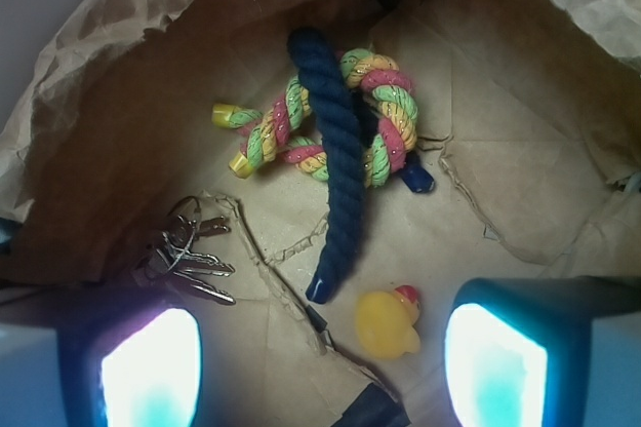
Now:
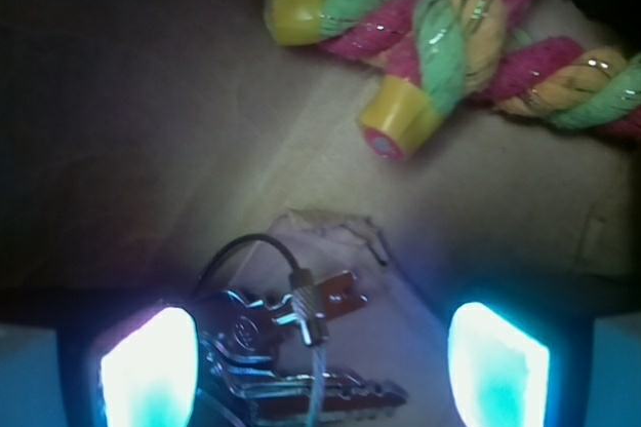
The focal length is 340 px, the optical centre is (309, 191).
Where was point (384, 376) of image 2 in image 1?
[228, 261]
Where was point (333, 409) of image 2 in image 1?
[204, 268]
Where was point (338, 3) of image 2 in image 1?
[236, 117]
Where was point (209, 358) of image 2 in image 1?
[164, 241]
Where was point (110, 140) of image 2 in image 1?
[146, 149]
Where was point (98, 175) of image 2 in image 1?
[139, 161]
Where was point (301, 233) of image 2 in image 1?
[212, 200]
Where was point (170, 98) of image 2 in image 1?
[171, 137]
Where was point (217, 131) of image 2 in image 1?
[188, 152]
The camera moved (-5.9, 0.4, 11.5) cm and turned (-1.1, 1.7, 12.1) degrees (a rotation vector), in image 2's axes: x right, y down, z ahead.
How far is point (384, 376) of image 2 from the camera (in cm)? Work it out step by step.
In image 1: (228, 261)
Lens distortion: small
Corrected for the turn = (228, 261) rotated by (1.1, -1.7, -12.1) degrees = (234, 271)
Shift in x = 234 − 384 = -150 px
Pixels from centre = 234 − 309 = -75 px
Depth = (focal length × move right − pixels from centre × move ahead) ÷ shift = (340 × (-5.9) − (-75) × 11.5) ÷ (-150) = (-2006 − (-862.5)) ÷ (-150) = -1143.5 ÷ (-150) = 7.6 cm
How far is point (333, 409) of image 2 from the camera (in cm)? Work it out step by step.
In image 1: (204, 268)
Lens distortion: too large to triangulate
Depth by eye ≈ 7.3 cm
